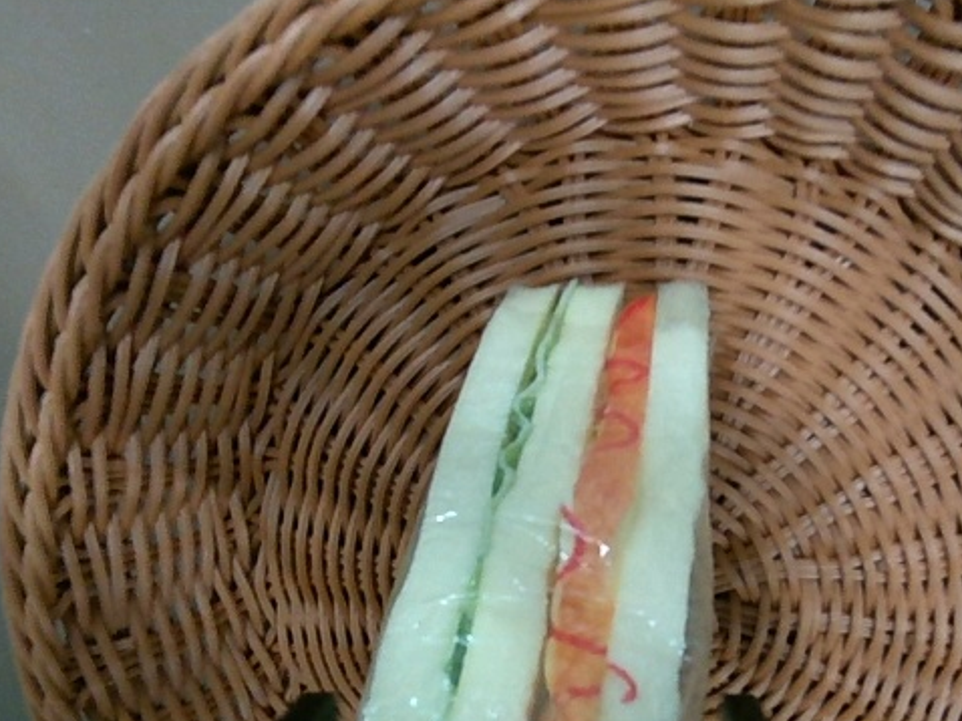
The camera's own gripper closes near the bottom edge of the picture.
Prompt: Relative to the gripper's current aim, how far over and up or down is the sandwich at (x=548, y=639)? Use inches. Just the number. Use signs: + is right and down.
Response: +0.2, -1.1

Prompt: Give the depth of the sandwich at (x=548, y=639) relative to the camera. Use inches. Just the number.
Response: 5.1

